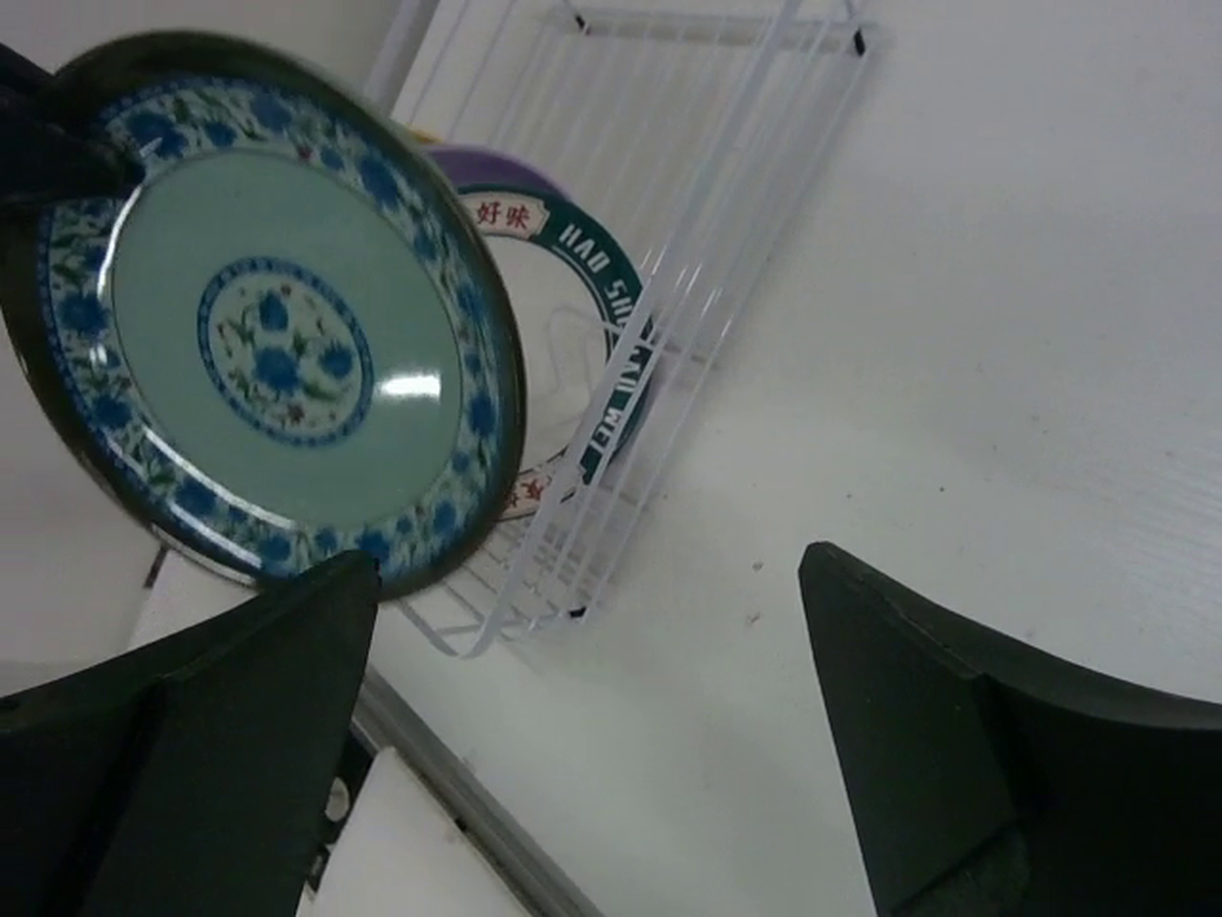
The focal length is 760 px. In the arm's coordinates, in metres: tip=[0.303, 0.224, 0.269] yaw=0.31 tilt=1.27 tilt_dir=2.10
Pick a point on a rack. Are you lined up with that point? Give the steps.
Rack: pixel (680, 123)
Spot straight below the gripper: (918, 648)
Offset right in the image ≈ -0.098 m
Offset up in the image ≈ 0.335 m
Image right, in the arm's axes = (cos(yaw), sin(yaw)) = (cos(0.31), sin(0.31)) = (0.952, 0.305)
Image up, in the arm's axes = (-sin(yaw), cos(yaw)) = (-0.305, 0.952)
Move = offset right × image right + offset up × image up = -0.098 × (0.952, 0.305) + 0.335 × (-0.305, 0.952) = (-0.195, 0.289) m
Target = tip + move = (0.303, 0.224) + (-0.195, 0.289) = (0.108, 0.513) m
Distance to move = √((-0.195)² + 0.289²) = 0.349 m
Lined up (within 0.02 m)? 0.349 ≥ 0.02, so no
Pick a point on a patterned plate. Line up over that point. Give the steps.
Patterned plate: pixel (270, 342)
Spot straight below the gripper: (918, 648)
Offset right in the image ≈ -0.095 m
Offset up in the image ≈ 0.069 m
Image right, in the arm's axes = (cos(yaw), sin(yaw)) = (cos(0.31), sin(0.31)) = (0.952, 0.305)
Image up, in the arm's axes = (-sin(yaw), cos(yaw)) = (-0.305, 0.952)
Move = offset right × image right + offset up × image up = -0.095 × (0.952, 0.305) + 0.069 × (-0.305, 0.952) = (-0.111, 0.037) m
Target = tip + move = (0.303, 0.224) + (-0.111, 0.037) = (0.192, 0.261) m
Distance to move = √((-0.111)² + 0.037²) = 0.117 m
Lined up before the move (within 0.02 m)? 0.117 ≥ 0.02, so no
